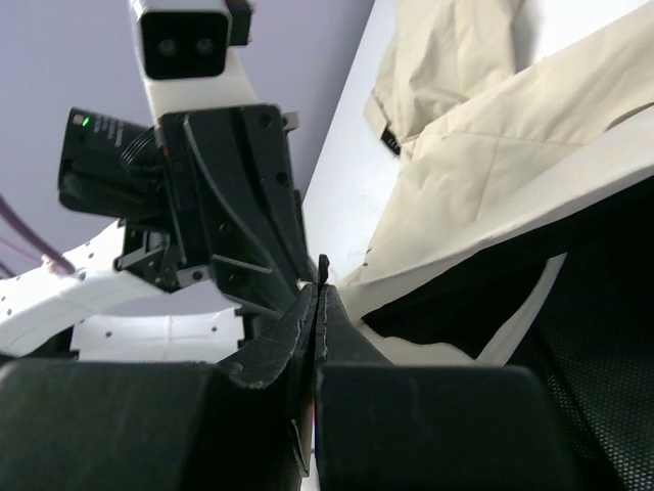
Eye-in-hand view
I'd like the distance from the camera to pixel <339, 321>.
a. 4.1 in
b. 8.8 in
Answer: a
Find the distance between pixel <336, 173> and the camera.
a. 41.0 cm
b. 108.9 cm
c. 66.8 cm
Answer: c
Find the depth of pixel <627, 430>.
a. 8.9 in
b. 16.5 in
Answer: a
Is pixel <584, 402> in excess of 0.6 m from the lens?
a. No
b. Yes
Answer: a
